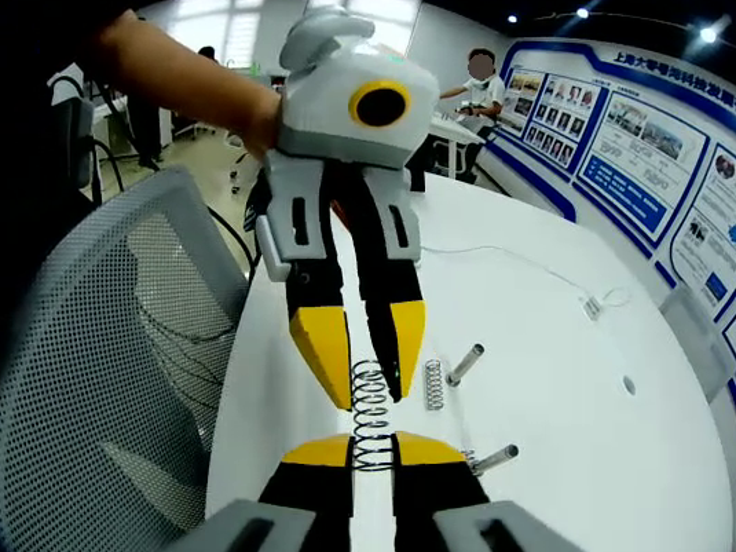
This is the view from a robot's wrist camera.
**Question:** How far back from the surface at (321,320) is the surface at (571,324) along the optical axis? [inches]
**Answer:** approx. 11.3 inches

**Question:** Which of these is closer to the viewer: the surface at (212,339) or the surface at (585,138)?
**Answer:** the surface at (212,339)

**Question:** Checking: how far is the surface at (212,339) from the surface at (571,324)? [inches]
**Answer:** approx. 21.1 inches

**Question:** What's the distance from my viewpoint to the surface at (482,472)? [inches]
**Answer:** approx. 7.8 inches

